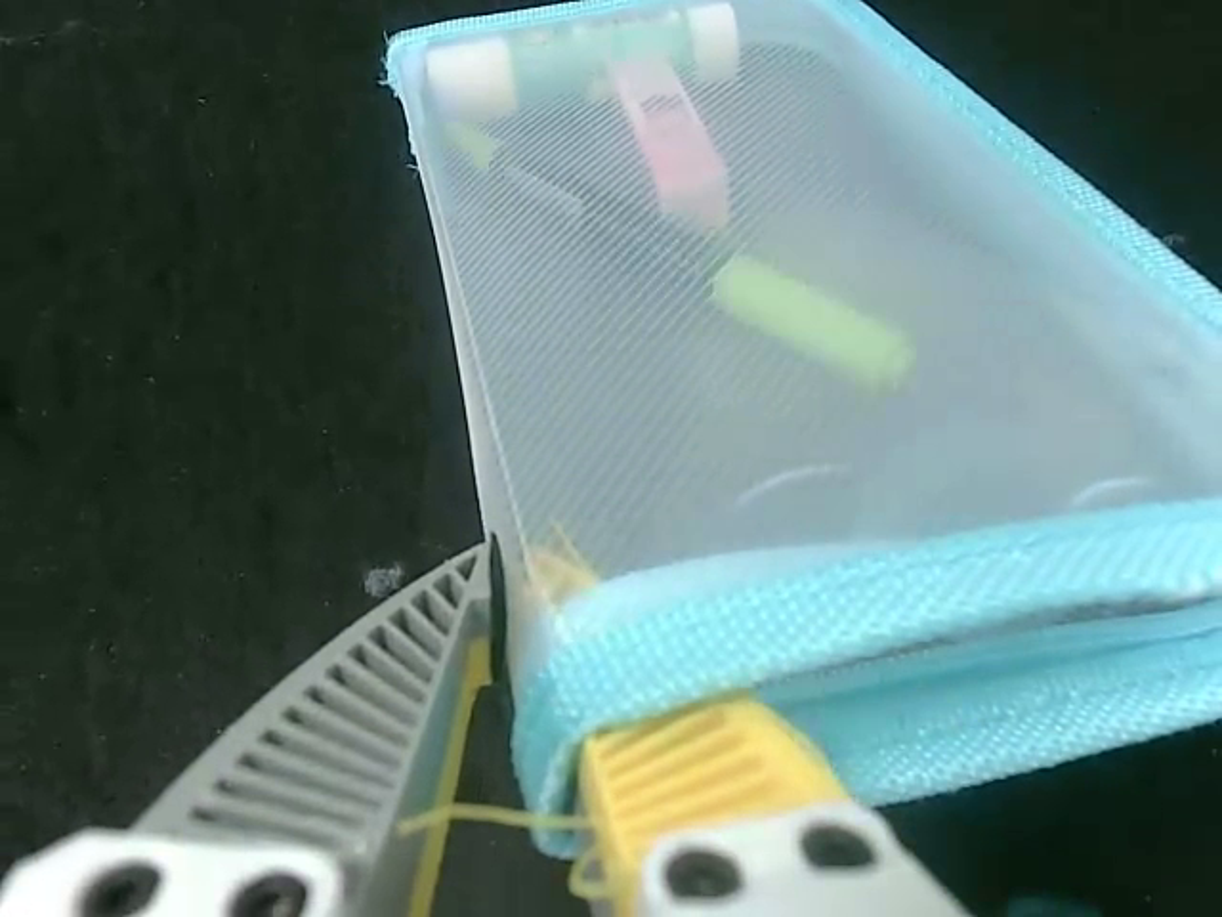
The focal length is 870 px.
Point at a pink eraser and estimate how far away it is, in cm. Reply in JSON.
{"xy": [680, 153], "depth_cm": 23.4}
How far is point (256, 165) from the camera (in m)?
0.244
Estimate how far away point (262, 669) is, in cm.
23.1
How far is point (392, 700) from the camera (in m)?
0.098
